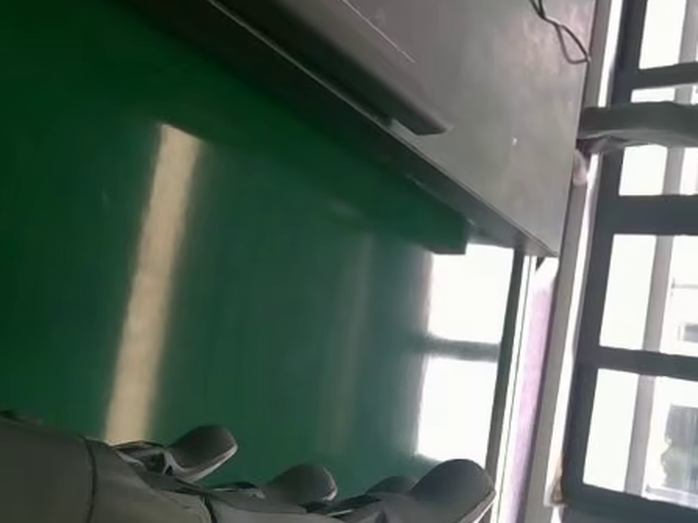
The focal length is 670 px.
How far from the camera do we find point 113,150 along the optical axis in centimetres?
30.0

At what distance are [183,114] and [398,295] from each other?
232 millimetres

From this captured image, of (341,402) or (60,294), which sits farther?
(341,402)

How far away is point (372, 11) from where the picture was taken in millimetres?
335

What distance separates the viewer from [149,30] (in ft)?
1.027

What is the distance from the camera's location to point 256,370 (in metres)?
0.384

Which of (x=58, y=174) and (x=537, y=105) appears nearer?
(x=58, y=174)

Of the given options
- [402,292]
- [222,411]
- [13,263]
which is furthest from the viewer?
[402,292]

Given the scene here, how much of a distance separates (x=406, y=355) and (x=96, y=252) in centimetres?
28.7

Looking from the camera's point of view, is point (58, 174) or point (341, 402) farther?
point (341, 402)

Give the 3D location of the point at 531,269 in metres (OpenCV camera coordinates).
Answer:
(0.178, 0.009, 0.672)

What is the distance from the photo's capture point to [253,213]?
0.376 metres

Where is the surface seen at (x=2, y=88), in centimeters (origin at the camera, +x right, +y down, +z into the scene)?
(-13.5, -6.7, 25.7)

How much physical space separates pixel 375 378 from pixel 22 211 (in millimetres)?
288

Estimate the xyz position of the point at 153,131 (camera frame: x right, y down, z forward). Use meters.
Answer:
(-0.093, -0.061, 0.318)

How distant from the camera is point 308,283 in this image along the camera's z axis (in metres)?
0.418

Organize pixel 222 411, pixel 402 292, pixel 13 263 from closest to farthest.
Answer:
pixel 13 263, pixel 222 411, pixel 402 292

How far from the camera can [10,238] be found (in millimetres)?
260

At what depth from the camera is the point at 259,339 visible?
1.264 feet

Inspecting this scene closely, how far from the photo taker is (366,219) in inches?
18.33

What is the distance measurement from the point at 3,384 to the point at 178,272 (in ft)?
0.333

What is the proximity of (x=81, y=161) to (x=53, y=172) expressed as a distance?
1.5cm

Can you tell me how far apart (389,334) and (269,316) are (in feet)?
0.439
